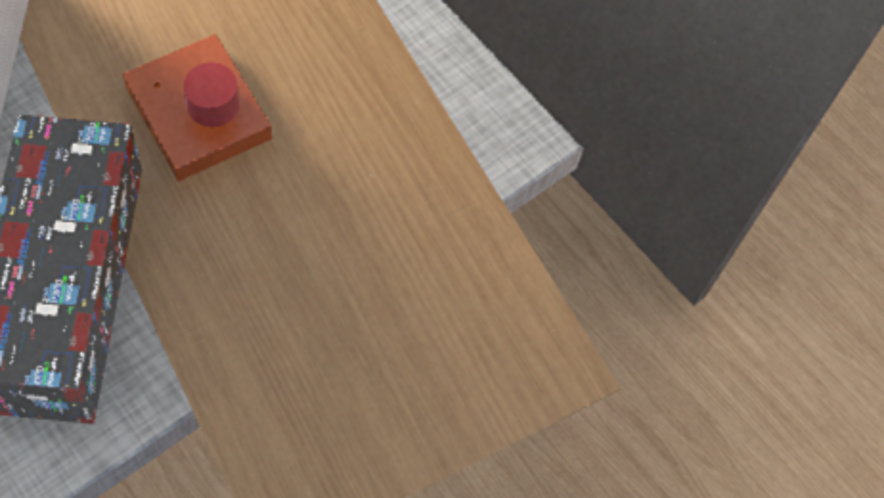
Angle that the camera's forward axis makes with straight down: 26 degrees
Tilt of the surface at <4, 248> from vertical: 90 degrees
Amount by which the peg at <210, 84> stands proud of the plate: 2.2 cm
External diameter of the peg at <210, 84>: 3.3 cm
